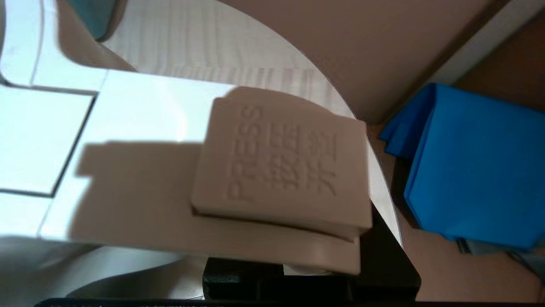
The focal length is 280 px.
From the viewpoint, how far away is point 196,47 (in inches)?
10.34

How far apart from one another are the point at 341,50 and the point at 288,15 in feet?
0.39

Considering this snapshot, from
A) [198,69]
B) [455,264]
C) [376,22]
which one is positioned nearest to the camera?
[198,69]

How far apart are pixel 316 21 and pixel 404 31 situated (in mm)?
145

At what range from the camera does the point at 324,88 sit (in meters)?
0.26

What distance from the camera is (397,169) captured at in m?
0.56

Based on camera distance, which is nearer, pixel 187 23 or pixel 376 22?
pixel 187 23

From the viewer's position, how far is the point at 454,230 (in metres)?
0.47

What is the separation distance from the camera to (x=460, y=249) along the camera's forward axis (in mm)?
504

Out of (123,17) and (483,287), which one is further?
(483,287)

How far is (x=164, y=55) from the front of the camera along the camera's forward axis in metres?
0.26

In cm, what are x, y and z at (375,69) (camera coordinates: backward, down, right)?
(-50.6, -15.6, 19.1)

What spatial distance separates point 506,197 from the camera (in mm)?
462

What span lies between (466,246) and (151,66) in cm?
58.2

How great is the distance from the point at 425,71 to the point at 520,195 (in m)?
0.27

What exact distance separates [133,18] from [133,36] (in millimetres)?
24

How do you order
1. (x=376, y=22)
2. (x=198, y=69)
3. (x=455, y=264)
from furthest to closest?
(x=455, y=264) → (x=376, y=22) → (x=198, y=69)

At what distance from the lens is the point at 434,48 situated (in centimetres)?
46.2

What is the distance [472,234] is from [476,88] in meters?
0.26

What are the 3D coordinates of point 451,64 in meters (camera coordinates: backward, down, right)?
(-0.468, -0.154, 0.309)

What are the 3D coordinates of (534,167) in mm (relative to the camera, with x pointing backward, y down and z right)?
(-461, 24, 448)

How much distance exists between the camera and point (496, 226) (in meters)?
0.47
